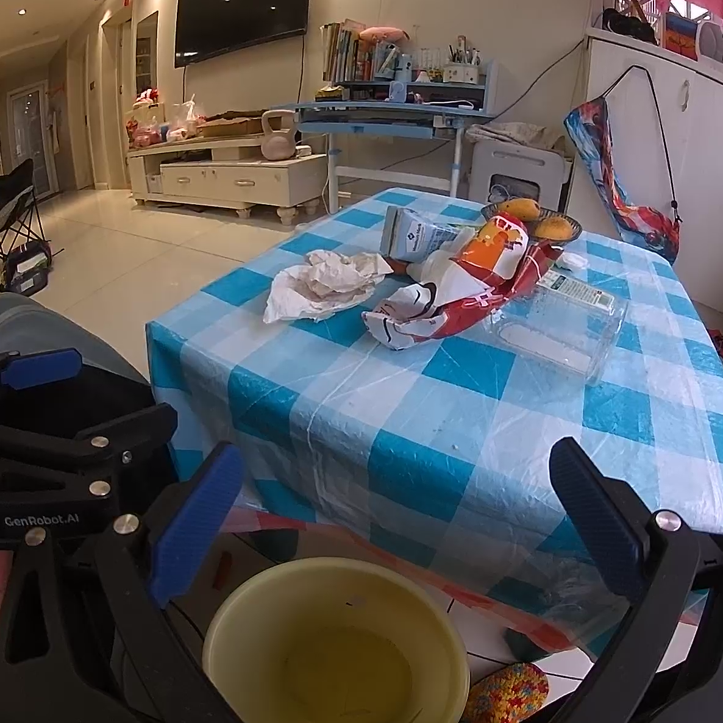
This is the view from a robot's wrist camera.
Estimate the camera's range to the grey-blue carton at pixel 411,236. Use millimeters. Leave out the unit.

310

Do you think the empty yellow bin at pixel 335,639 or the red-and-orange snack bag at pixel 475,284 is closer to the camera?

red-and-orange snack bag

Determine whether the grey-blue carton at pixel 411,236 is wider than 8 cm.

No

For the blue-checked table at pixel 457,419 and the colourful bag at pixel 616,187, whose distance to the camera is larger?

colourful bag

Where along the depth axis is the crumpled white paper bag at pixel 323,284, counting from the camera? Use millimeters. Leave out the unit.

282

